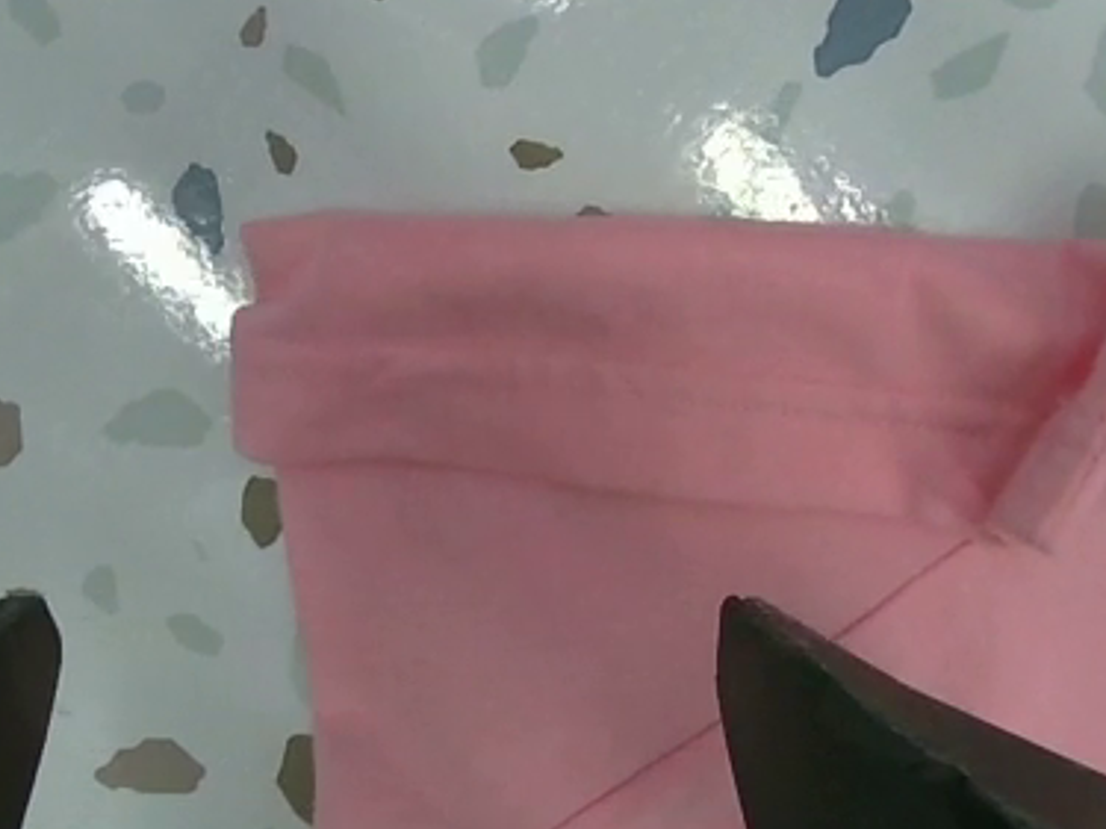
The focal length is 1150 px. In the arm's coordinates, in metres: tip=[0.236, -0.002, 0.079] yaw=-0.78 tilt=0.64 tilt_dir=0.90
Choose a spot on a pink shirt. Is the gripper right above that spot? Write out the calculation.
Pink shirt: pixel (1057, 479)
Spot straight below the gripper: (425, 489)
Gap right in the image: about 0.117 m
Gap up in the image: about 0.004 m
Image right, in the arm's axes = (cos(yaw), sin(yaw)) = (cos(-0.78), sin(-0.78)) = (0.711, -0.703)
Image up, in the arm's axes = (-sin(yaw), cos(yaw)) = (0.703, 0.711)
Move = gap right * image right + gap up * image up = 0.117 * (0.711, -0.703) + 0.004 * (0.703, 0.711) = (0.086, -0.079) m
New position = tip + move = (0.236, -0.002) + (0.086, -0.079) = (0.322, -0.081) m
Distance to move = sqrt(0.086^2 + (-0.079)^2) = 0.117 m
Lined up (within 0.02 m)? 0.117 >= 0.02, so no
